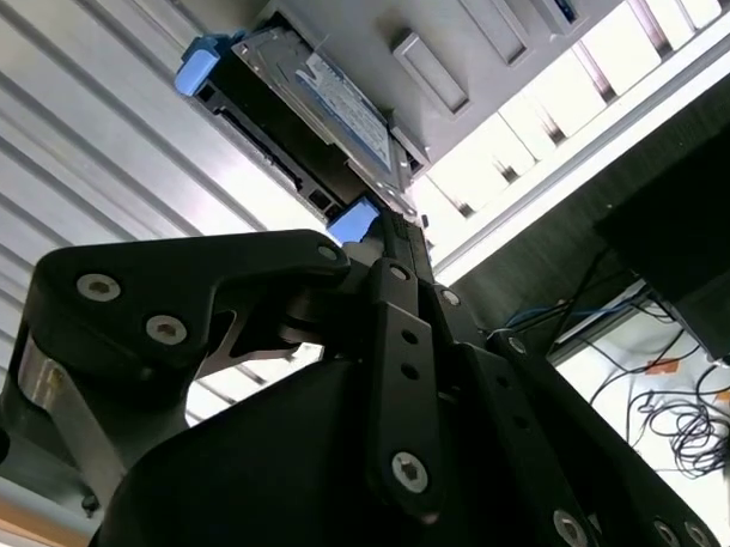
depth of pixel (541, 61) -> 29 cm
depth of pixel (74, 431) -> 8 cm
depth of pixel (302, 115) -> 17 cm
